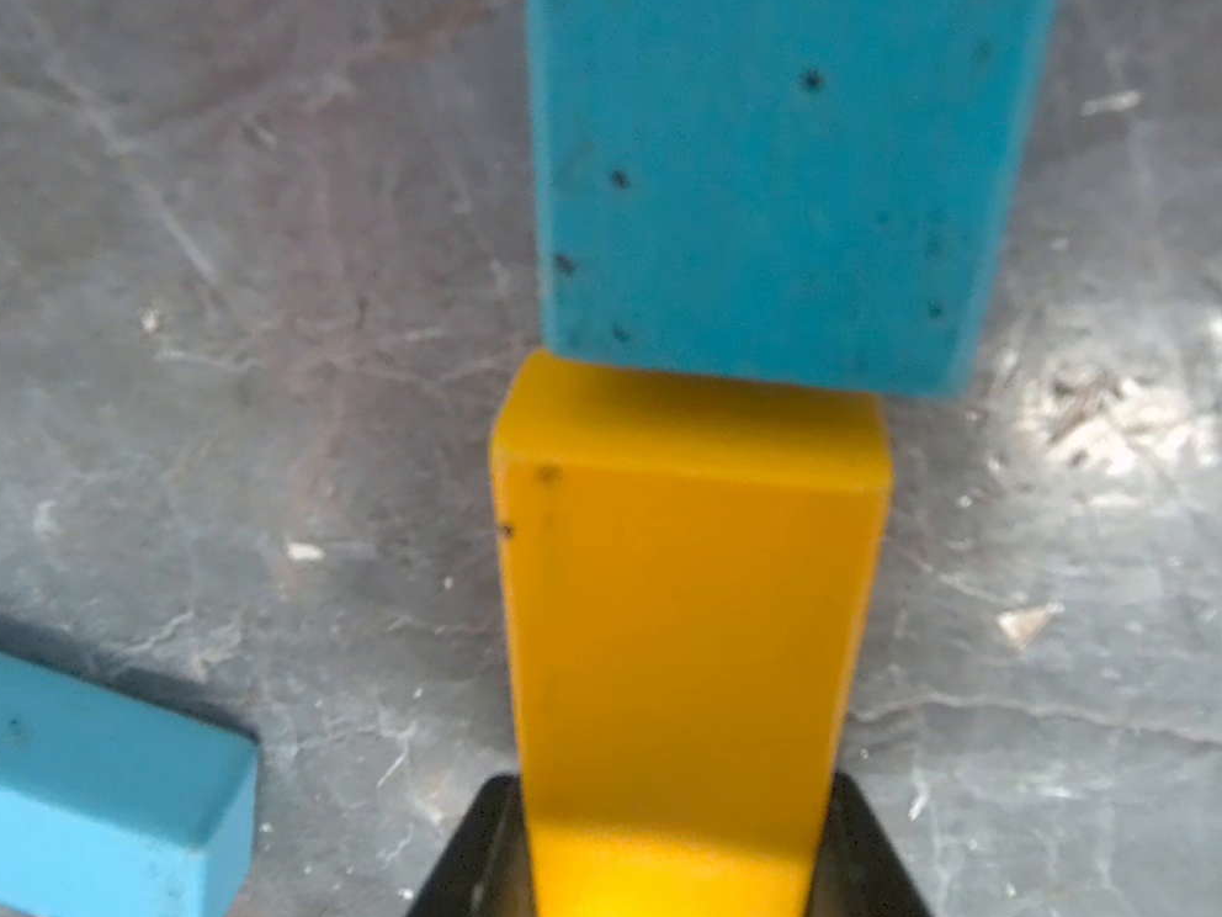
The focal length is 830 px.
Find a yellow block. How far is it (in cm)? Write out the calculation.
Location: (655, 735)
Opposite edges: (515, 700), (837, 743)
Apparent span = sqrt((837 - 515)^2 + (743 - 700)^2) = 325 px
True span: about 2.9 cm
Depth = focal length * true span / apparent span = 830 * 2.9 / 325 = 7.4 cm
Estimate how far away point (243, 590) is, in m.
0.094
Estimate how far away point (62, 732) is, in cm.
10.1
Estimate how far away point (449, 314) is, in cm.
7.3
